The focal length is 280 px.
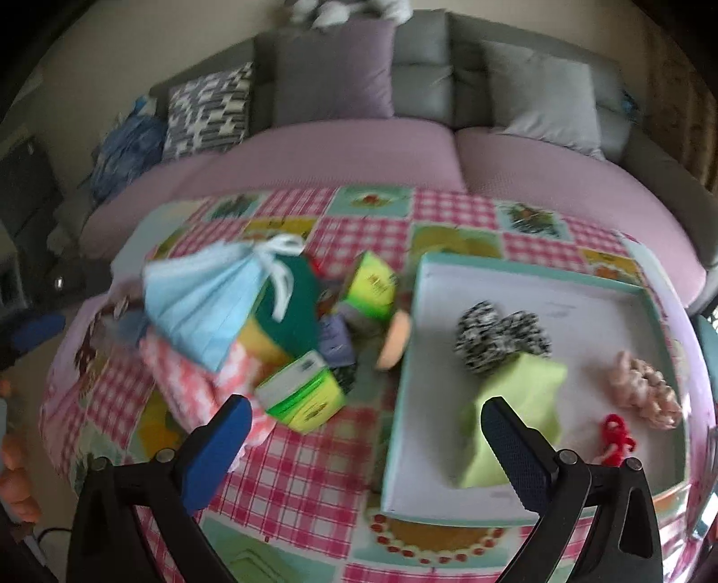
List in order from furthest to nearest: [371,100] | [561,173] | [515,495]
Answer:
1. [371,100]
2. [561,173]
3. [515,495]

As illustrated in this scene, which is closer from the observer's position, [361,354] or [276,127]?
[361,354]

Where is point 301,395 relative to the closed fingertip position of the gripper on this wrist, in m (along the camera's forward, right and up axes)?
(0.026, -0.038, -0.010)

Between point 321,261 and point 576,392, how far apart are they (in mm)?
300

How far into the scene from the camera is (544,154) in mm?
502

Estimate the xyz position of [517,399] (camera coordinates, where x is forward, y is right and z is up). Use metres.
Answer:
(0.161, 0.105, -0.057)

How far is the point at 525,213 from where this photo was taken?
34.4 centimetres

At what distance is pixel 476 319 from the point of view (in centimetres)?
19.3

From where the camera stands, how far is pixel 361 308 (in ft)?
0.729

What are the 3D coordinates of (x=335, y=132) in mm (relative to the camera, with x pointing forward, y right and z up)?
(622, -76, 495)

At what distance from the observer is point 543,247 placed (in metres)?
0.299

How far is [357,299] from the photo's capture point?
0.730 ft

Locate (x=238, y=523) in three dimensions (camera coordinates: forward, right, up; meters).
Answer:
(0.153, -0.098, -0.162)

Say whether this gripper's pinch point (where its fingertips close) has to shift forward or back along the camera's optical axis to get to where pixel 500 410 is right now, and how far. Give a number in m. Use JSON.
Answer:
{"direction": "back", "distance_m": 0.040}

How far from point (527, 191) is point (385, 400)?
1.493 feet

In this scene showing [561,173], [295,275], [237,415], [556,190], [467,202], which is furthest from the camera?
[561,173]

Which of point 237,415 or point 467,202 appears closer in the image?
point 237,415

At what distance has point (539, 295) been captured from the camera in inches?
9.74

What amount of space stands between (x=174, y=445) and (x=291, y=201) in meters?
0.381

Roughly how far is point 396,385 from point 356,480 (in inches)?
3.28

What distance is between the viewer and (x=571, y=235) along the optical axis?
1.014 feet

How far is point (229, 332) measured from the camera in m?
0.137

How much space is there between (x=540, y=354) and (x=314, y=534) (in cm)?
22.0

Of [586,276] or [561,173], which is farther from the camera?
[561,173]

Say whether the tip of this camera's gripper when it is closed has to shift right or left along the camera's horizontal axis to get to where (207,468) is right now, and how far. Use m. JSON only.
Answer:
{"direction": "left", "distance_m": 0.050}

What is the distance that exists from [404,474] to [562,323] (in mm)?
207

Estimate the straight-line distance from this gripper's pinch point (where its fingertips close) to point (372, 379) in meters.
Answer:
0.096
